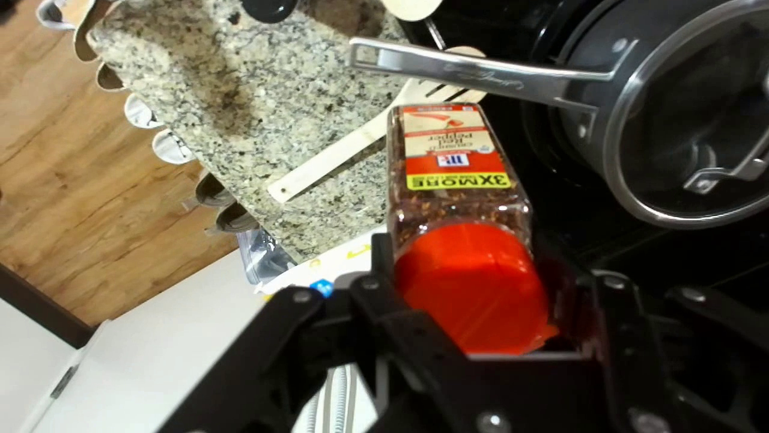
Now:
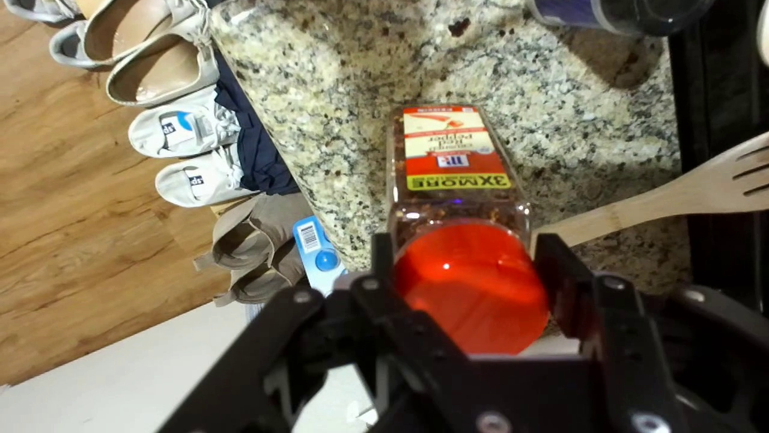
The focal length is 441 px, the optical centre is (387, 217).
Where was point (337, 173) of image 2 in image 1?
[192, 125]
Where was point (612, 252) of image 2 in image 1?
hidden
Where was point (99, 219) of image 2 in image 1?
[146, 184]
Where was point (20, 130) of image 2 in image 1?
[74, 119]
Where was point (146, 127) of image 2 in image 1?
[135, 105]
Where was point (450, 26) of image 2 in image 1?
[229, 19]
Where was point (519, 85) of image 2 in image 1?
[290, 49]
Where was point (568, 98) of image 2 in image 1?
[328, 53]
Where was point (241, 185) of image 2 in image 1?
hidden
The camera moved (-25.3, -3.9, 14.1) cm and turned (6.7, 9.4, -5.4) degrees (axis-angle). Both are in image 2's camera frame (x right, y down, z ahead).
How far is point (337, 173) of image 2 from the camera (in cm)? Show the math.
Same point in image 1: (192, 125)
Lens distortion: small
Corrected for the turn = (192, 125) rotated by (-6.7, -9.4, 5.4) degrees = (111, 149)
Shift in x = 111 - 337 = -226 px
Pixels from centre = 111 - 387 = -276 px
Depth = (focal length * move right - pixels from centre * move ahead) / shift = (441 * (-25.3) - (-276) * 14.1) / (-226) = (-11157.3 - (-3891.6)) / (-226) = -7265.7 / (-226) = 32.1 cm
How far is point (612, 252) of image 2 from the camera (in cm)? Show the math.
Same point in image 1: hidden, so can't triangulate
Estimated depth ≈ 38.6 cm
